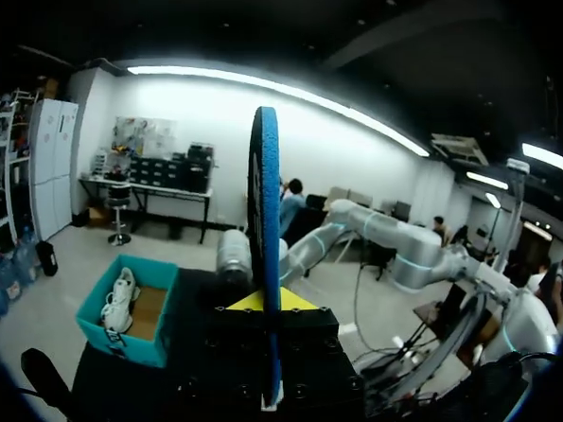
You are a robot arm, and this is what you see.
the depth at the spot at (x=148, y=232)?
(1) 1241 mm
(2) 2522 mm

2

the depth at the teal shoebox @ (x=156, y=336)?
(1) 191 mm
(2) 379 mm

2

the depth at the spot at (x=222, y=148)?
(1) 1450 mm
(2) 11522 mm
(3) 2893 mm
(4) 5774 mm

3

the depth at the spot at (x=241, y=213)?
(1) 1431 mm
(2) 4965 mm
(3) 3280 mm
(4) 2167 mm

3

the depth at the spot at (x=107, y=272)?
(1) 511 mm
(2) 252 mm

1

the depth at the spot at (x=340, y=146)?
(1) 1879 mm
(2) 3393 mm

2

